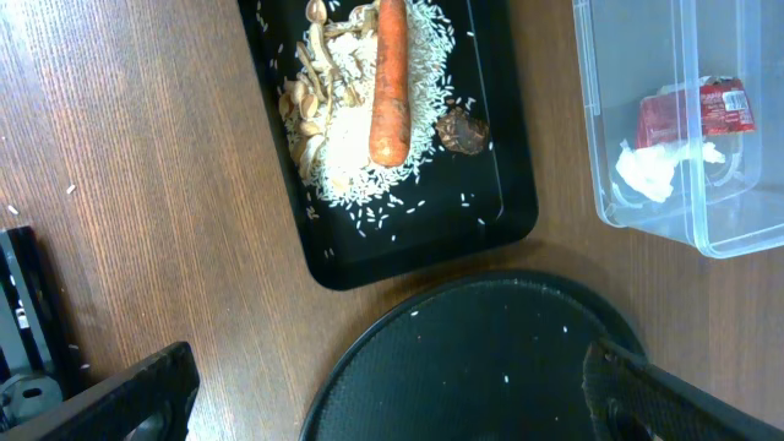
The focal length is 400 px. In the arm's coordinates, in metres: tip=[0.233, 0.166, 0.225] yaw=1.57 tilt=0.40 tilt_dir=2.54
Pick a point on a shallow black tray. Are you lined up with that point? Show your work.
Shallow black tray: pixel (515, 210)
Spot straight below the gripper: (326, 226)
Error right in the picture ~ 0.161 m
Error up in the picture ~ 0.011 m
Picture right, in the arm's axes = (cos(yaw), sin(yaw)) = (cos(1.57), sin(1.57)) = (0.001, 1.000)
Picture up, in the arm's axes = (-sin(yaw), cos(yaw)) = (-1.000, 0.001)
Move = error right * picture right + error up * picture up = 0.161 * (0.001, 1.000) + 0.011 * (-1.000, 0.001) = (-0.011, 0.161) m
Target = tip + move = (0.233, 0.166) + (-0.011, 0.161) = (0.222, 0.327) m
Distance to move = sqrt((-0.011)**2 + 0.161**2) = 0.161 m
Lined up (within 0.02 m)? 0.161 >= 0.02, so no
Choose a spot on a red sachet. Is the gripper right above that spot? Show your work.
Red sachet: pixel (723, 110)
Spot straight below the gripper: (326, 226)
Error right in the picture ~ 0.354 m
Error up in the picture ~ 0.100 m
Picture right, in the arm's axes = (cos(yaw), sin(yaw)) = (cos(1.57), sin(1.57)) = (0.001, 1.000)
Picture up, in the arm's axes = (-sin(yaw), cos(yaw)) = (-1.000, 0.001)
Move = error right * picture right + error up * picture up = 0.354 * (0.001, 1.000) + 0.100 * (-1.000, 0.001) = (-0.100, 0.354) m
Target = tip + move = (0.233, 0.166) + (-0.100, 0.354) = (0.133, 0.520) m
Distance to move = sqrt((-0.100)**2 + 0.354**2) = 0.368 m
Lined up (within 0.02 m)? 0.368 >= 0.02, so no
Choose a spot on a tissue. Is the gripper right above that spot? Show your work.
Tissue: pixel (657, 170)
Spot straight below the gripper: (326, 226)
Error right in the picture ~ 0.265 m
Error up in the picture ~ 0.046 m
Picture right, in the arm's axes = (cos(yaw), sin(yaw)) = (cos(1.57), sin(1.57)) = (0.001, 1.000)
Picture up, in the arm's axes = (-sin(yaw), cos(yaw)) = (-1.000, 0.001)
Move = error right * picture right + error up * picture up = 0.265 * (0.001, 1.000) + 0.046 * (-1.000, 0.001) = (-0.046, 0.265) m
Target = tip + move = (0.233, 0.166) + (-0.046, 0.265) = (0.187, 0.431) m
Distance to move = sqrt((-0.046)**2 + 0.265**2) = 0.269 m
Lined up (within 0.02 m)? 0.269 >= 0.02, so no
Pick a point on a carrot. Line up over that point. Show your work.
Carrot: pixel (391, 85)
Spot straight below the gripper: (326, 226)
Error right in the picture ~ 0.044 m
Error up in the picture ~ 0.104 m
Picture right, in the arm's axes = (cos(yaw), sin(yaw)) = (cos(1.57), sin(1.57)) = (0.001, 1.000)
Picture up, in the arm's axes = (-sin(yaw), cos(yaw)) = (-1.000, 0.001)
Move = error right * picture right + error up * picture up = 0.044 * (0.001, 1.000) + 0.104 * (-1.000, 0.001) = (-0.104, 0.044) m
Target = tip + move = (0.233, 0.166) + (-0.104, 0.044) = (0.129, 0.210) m
Distance to move = sqrt((-0.104)**2 + 0.044**2) = 0.113 m
Lined up already (within 0.02 m)? 0.113 >= 0.02, so no
